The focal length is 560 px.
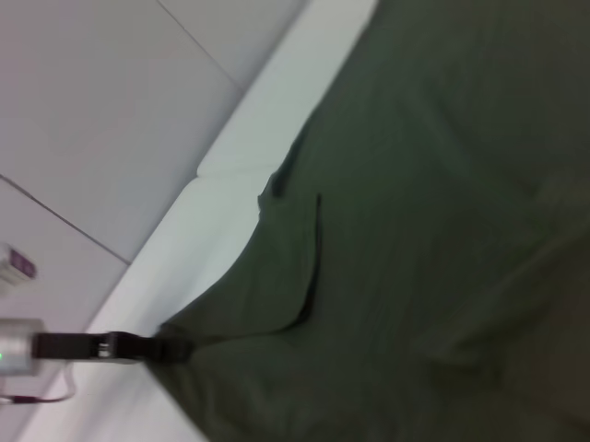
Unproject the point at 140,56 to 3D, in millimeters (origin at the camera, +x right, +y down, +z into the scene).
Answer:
(-263, -272, 924)

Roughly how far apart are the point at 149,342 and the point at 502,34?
501mm

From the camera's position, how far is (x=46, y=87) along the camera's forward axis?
32.77 inches

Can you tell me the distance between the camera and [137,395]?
64.6 cm

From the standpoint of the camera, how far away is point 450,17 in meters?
0.70

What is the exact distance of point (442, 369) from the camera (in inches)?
14.90

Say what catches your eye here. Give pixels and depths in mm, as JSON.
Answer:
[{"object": "grey floor", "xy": [101, 110], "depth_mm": 885}, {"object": "shirt", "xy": [433, 231], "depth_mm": 471}]

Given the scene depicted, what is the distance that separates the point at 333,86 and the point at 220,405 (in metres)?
0.48

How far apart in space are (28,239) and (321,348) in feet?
1.79

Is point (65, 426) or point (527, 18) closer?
point (527, 18)

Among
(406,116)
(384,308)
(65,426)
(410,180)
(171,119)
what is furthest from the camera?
(171,119)

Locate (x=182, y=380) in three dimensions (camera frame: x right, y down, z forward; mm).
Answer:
(-123, 165, 582)

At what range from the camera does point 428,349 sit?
1.306ft

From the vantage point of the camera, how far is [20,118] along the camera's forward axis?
0.81 m

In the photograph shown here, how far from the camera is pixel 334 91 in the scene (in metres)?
0.79

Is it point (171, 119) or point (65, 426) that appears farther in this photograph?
point (171, 119)

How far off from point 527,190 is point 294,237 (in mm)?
259

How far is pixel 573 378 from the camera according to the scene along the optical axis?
312 millimetres
